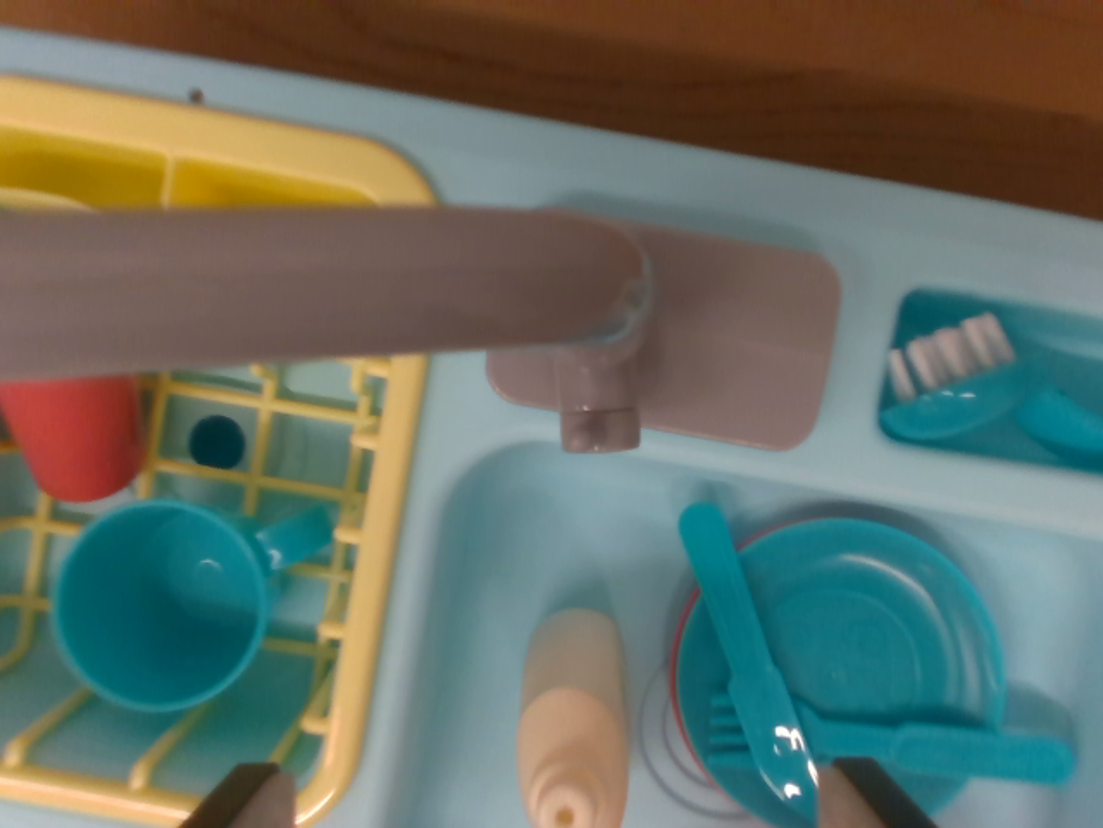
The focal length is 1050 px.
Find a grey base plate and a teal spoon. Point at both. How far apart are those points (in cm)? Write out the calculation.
Grey base plate: at (741, 345), depth ≈ 26.0 cm
Teal spoon: at (914, 751), depth ≈ 32.5 cm
Gap in the image plane ≈ 13.5 cm
Depth gap = 32.5 - 26.0 = 6.5 cm
Distance = √(gap in the image plane² + depth gap²) = √(13.5² + 6.5²) = 15.0 cm
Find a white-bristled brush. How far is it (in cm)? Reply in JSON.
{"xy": [948, 371], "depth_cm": 26.6}
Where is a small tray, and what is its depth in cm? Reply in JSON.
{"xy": [922, 319], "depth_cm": 28.1}
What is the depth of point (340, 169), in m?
0.27
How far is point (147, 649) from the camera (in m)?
0.32
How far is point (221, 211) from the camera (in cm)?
11.0
